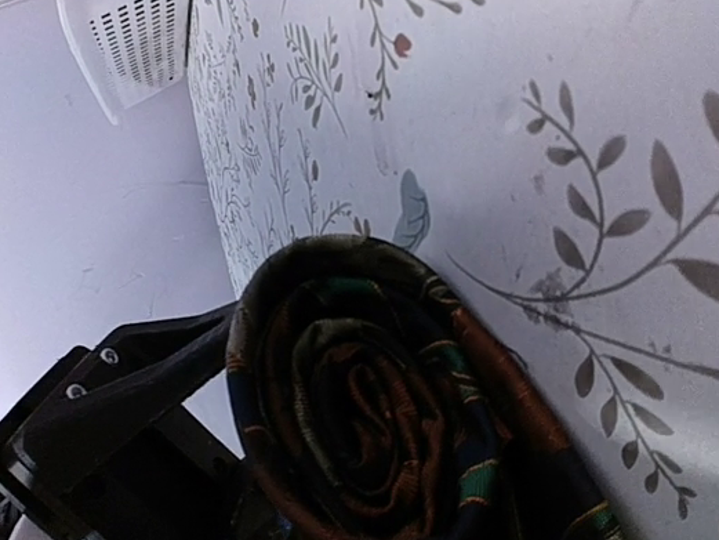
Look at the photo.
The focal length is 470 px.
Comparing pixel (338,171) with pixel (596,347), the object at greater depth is pixel (338,171).
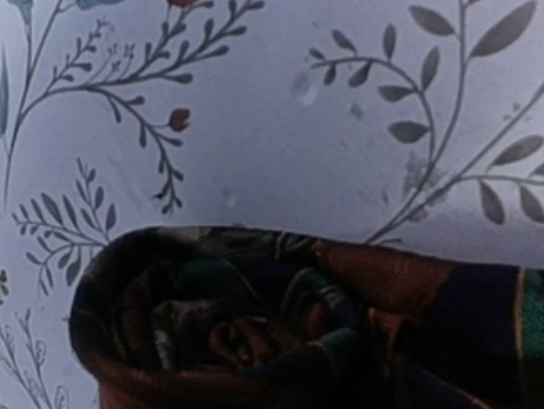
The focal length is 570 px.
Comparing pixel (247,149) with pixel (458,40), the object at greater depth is pixel (247,149).
